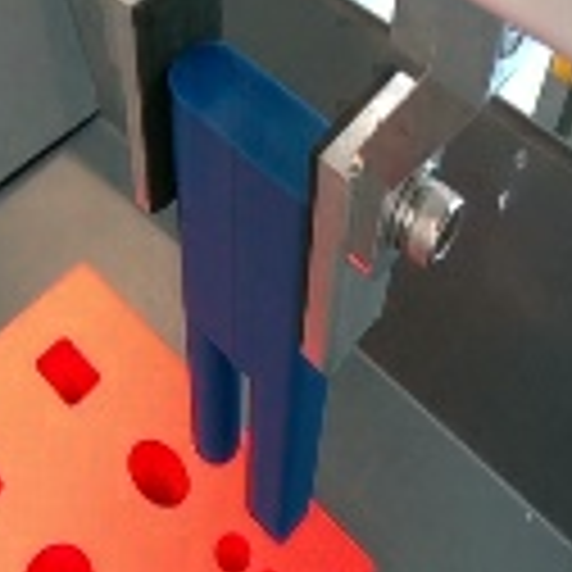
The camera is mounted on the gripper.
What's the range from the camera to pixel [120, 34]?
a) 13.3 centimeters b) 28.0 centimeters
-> a
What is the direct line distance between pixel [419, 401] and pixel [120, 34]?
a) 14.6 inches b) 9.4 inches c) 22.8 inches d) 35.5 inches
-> a
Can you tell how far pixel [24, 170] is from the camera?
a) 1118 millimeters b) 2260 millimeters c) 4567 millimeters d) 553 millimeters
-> d
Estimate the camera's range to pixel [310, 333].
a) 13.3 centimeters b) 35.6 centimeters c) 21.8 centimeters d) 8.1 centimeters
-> a
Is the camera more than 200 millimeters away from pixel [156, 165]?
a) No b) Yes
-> a
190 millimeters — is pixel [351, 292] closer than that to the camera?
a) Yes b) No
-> a
